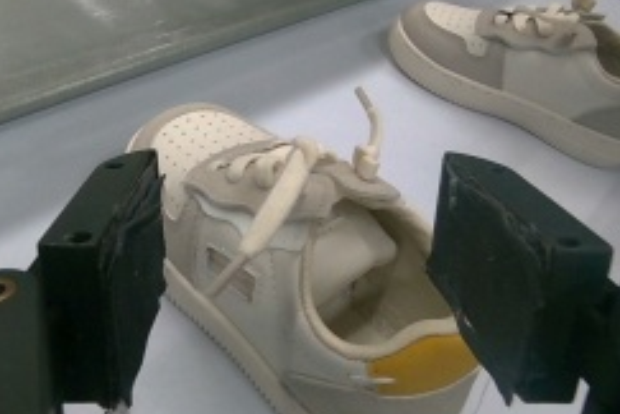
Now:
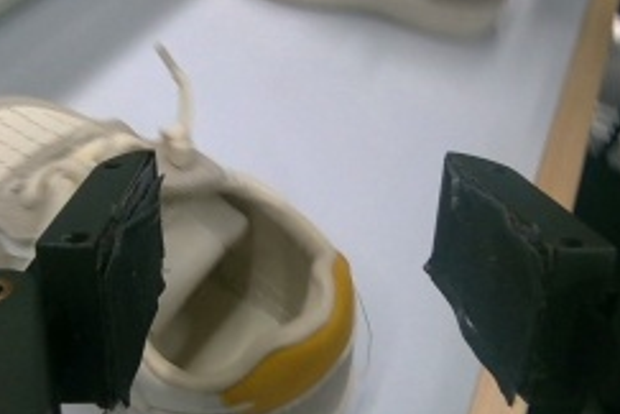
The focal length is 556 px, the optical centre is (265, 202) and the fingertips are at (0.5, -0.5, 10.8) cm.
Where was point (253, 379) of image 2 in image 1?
[401, 356]
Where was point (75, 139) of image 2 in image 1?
[272, 143]
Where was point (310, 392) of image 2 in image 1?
[440, 391]
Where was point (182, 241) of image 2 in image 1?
[342, 246]
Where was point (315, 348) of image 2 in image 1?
[458, 348]
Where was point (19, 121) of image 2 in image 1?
[220, 123]
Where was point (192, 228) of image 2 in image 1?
[352, 237]
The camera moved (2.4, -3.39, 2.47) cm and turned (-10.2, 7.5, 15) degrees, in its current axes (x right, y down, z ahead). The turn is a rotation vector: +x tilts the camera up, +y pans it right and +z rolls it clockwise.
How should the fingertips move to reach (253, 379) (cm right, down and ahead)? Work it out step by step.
Match in image 1: (401, 356)
Lens distortion: small
With the camera's turn undone = (401, 356) rotated by (10.2, -7.5, -15) degrees = (344, 223)
Disparity in y = 223 - 379 = -156 px
Pixels from centre = 223 - 202 = 21 px
Depth = (focal length * move down - pixels from centre * move ahead) / disparity = (556 * (-3.39) - 21 * 2.47) / (-156) = (-1884.84 - 51.87) / (-156) = -1936.71 / (-156) = 12.4 cm
Right of the camera = (x - centre x) * depth / focal length = (253 - 265) * 12.4 / 556 = -0.3 cm
Down from the camera = (y - centre y) * depth / focal length = (379 - 202) * 12.4 / 556 = 3.9 cm
Offset = (right, down, depth) - fingertips = (-0.3, 3.9, 12.4) - (0.5, -0.5, 10.8) = (-0.8, 4.4, 1.6) cm
Would the fingertips close on that exact spot? no
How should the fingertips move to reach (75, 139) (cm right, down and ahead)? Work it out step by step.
Match in image 1: (272, 143)
Lens distortion: small
With the camera's turn undone = (272, 143) rotated by (10.2, -7.5, -15) degrees = (169, 50)
Disparity in x = 169 - 75 = 94 px
Pixels from centre = 169 - 265 = -96 px
Depth = (focal length * move right - pixels from centre * move ahead) / disparity = (556 * 2.4 - (-96) * 2.47) / 94 = (1334.4 - (-237.12)) / 94 = 1571.52 / 94 = 16.7 cm
Right of the camera = (x - centre x) * depth / focal length = (75 - 265) * 16.7 / 556 = -5.7 cm
Down from the camera = (y - centre y) * depth / focal length = (139 - 202) * 16.7 / 556 = -1.9 cm
Offset = (right, down, depth) - fingertips = (-5.7, -1.9, 16.7) - (0.5, -0.5, 10.8) = (-6.2, -1.4, 5.9) cm
Would the fingertips close on that exact spot? no
